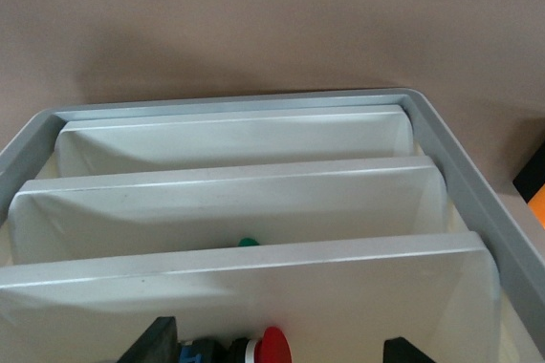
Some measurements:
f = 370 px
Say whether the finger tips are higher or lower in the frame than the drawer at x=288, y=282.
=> lower
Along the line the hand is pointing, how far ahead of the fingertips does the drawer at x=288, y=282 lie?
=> 2.1 centimeters
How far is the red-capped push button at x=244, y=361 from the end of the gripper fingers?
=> 5.9 centimeters
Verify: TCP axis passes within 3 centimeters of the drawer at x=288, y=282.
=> yes
